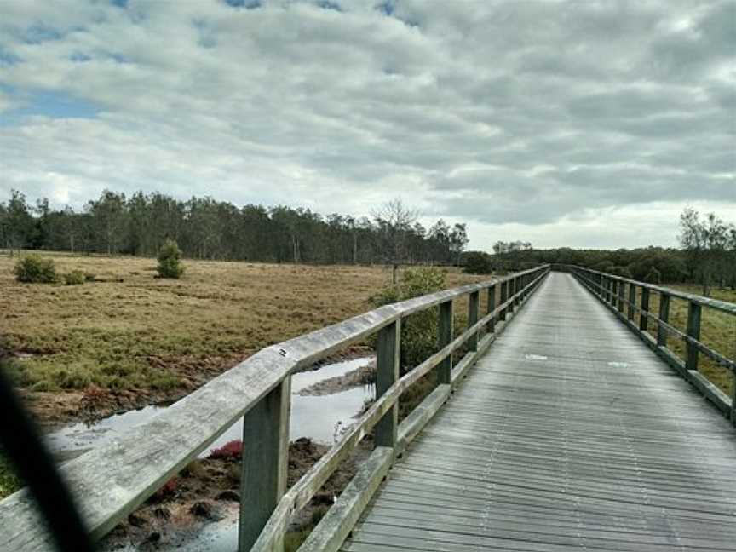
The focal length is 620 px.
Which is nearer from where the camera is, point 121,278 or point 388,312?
point 388,312

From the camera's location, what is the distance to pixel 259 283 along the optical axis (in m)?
55.1

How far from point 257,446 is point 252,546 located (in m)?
0.31

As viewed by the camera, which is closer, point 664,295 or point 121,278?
point 664,295

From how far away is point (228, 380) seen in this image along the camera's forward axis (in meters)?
1.83

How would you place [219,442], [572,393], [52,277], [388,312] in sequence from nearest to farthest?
1. [388,312]
2. [572,393]
3. [219,442]
4. [52,277]

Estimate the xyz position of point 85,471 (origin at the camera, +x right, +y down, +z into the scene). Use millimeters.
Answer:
(-483, 334, 1064)

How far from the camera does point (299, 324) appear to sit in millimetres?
32062

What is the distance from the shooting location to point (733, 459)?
479 cm

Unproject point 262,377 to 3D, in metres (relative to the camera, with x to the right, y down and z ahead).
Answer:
(-0.34, 0.33, 2.01)

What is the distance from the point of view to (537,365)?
870 cm

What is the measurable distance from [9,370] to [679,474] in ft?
15.0

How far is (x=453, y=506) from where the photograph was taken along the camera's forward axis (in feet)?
12.1

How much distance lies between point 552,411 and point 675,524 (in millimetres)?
2617

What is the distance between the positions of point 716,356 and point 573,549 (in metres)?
4.20

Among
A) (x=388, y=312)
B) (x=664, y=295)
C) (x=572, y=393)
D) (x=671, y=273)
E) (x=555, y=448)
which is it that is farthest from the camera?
(x=671, y=273)

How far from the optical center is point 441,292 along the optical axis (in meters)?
5.96

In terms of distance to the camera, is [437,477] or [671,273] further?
[671,273]

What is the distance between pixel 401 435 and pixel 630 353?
7177mm

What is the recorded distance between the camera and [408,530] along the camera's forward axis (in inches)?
132

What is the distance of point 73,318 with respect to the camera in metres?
30.2

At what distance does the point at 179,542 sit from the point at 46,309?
26.8 metres

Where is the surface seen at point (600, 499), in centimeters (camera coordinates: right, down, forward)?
(145, 139, 388)
